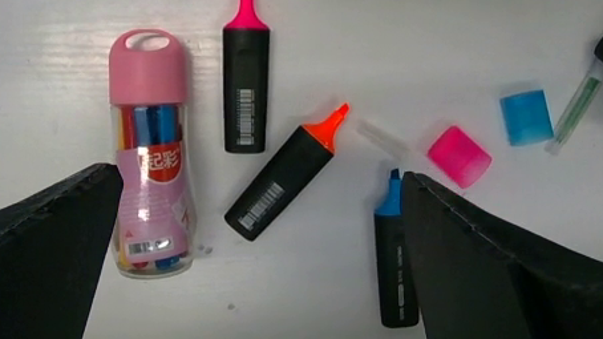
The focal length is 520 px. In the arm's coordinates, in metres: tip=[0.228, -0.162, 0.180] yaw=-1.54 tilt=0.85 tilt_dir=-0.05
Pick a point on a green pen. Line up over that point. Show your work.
Green pen: pixel (577, 108)
Where the gripper would land: (242, 142)
Offset right in the picture ≈ 0.212 m
Offset up in the picture ≈ 0.022 m
Picture right, in the arm's axes = (cos(yaw), sin(yaw)) = (cos(-1.54), sin(-1.54)) = (0.031, -1.000)
Picture up, in the arm's axes = (-sin(yaw), cos(yaw)) = (1.000, 0.031)
Move = offset right * picture right + offset up * picture up = 0.212 * (0.031, -1.000) + 0.022 * (1.000, 0.031) = (0.029, -0.211) m
Goal = tip + move = (0.228, -0.162) + (0.029, -0.211) = (0.257, -0.373) m
Distance to move = sqrt(0.029^2 + (-0.211)^2) = 0.213 m
Lined up to begin with (within 0.02 m)? 0.213 >= 0.02, so no
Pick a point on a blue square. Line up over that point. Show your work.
Blue square: pixel (523, 111)
Where the gripper would land: (242, 142)
Offset right in the picture ≈ 0.171 m
Offset up in the picture ≈ 0.021 m
Picture right, in the arm's axes = (cos(yaw), sin(yaw)) = (cos(-1.54), sin(-1.54)) = (0.031, -1.000)
Picture up, in the arm's axes = (-sin(yaw), cos(yaw)) = (1.000, 0.031)
Move = offset right * picture right + offset up * picture up = 0.171 * (0.031, -1.000) + 0.021 * (1.000, 0.031) = (0.026, -0.170) m
Goal = tip + move = (0.228, -0.162) + (0.026, -0.170) = (0.254, -0.332) m
Distance to move = sqrt(0.026^2 + (-0.170)^2) = 0.172 m
Lined up to begin with (within 0.02 m)? 0.172 >= 0.02, so no
